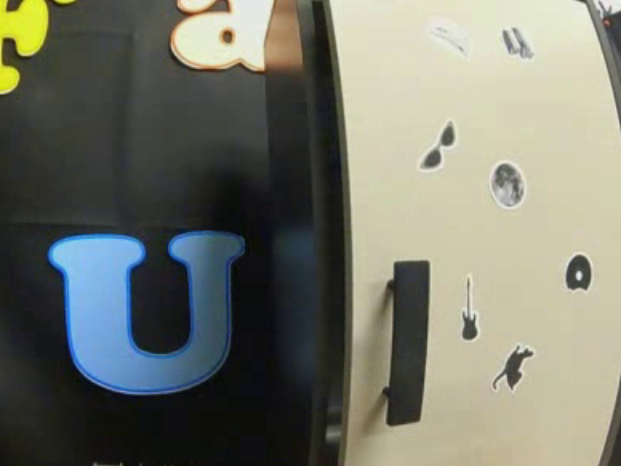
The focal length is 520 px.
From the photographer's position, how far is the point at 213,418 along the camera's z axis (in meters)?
0.869

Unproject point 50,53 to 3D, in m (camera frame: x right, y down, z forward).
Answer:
(-0.465, -0.392, 0.814)

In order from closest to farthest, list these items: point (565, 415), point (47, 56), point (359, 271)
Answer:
point (359, 271) < point (565, 415) < point (47, 56)

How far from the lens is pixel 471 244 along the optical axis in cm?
46.9

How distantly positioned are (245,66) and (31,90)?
1.336 feet

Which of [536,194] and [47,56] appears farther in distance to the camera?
[47,56]

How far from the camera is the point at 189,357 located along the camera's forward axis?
86.3 centimetres

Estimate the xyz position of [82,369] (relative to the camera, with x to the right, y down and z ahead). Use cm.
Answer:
(-39.1, 27.5, 80.3)

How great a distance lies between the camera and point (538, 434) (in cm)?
49.4

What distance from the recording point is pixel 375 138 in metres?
0.448

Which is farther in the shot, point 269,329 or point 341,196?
point 269,329

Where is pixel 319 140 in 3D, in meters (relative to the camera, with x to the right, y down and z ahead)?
(0.010, -0.095, 0.459)

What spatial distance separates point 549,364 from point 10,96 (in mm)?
957

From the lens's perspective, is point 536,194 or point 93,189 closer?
point 536,194

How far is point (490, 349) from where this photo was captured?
473 millimetres

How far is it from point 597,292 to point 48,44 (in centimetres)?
98.6

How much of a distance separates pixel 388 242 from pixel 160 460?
2.277 ft

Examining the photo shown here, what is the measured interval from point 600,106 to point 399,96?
0.287 metres

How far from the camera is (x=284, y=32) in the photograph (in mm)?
554

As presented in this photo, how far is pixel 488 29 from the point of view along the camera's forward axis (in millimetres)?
493

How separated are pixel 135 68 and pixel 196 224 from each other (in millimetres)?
354

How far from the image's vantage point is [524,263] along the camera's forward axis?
48.6 centimetres

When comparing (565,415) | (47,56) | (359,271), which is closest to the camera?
(359,271)
